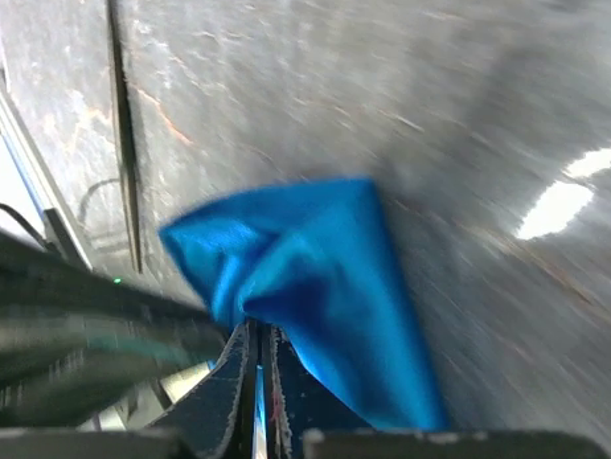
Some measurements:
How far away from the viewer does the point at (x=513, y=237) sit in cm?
10.8 centimetres
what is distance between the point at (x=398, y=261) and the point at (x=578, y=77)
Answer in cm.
5.9 centimetres
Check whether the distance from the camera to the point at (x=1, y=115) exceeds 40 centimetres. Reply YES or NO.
YES
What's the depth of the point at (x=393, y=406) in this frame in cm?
13.4 centimetres
